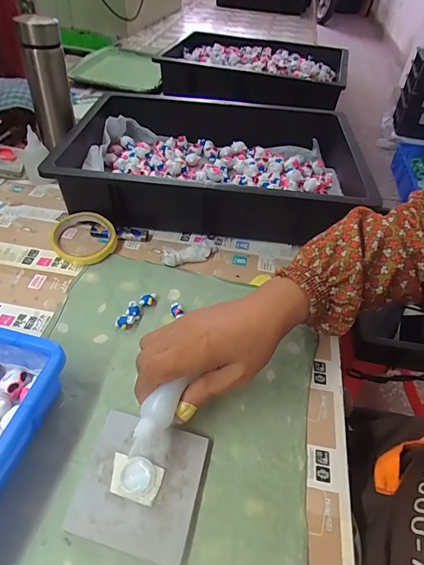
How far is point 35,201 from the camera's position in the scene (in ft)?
1.902

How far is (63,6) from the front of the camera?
1.217 m

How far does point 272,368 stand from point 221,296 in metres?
0.116

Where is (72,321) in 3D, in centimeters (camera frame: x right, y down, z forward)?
(-16.0, 4.5, 42.4)

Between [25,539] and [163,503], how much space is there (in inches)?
4.27

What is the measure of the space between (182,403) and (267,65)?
86.3 centimetres

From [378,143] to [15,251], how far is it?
2236mm

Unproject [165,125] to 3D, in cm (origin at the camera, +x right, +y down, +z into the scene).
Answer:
(-8.7, -29.4, 69.1)

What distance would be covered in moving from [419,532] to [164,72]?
937 mm

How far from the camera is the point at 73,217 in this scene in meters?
0.522

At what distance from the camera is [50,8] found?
120.6cm

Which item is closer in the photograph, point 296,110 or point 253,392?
point 253,392

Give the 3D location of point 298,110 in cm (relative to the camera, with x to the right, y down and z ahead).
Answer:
(15.4, -30.5, 65.4)

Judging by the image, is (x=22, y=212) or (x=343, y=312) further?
(x=22, y=212)

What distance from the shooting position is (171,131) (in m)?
0.698

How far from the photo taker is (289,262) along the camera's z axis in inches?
20.31

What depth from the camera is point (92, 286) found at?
459mm

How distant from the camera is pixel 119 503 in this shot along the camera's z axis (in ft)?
0.984

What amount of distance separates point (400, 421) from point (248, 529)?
0.251 metres

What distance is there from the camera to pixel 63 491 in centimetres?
31.2

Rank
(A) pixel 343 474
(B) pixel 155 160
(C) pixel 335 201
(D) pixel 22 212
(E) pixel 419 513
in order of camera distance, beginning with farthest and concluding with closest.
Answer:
(B) pixel 155 160 → (D) pixel 22 212 → (C) pixel 335 201 → (A) pixel 343 474 → (E) pixel 419 513

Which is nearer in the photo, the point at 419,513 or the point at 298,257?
the point at 419,513

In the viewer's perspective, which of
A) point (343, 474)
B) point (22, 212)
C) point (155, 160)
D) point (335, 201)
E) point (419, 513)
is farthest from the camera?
point (155, 160)
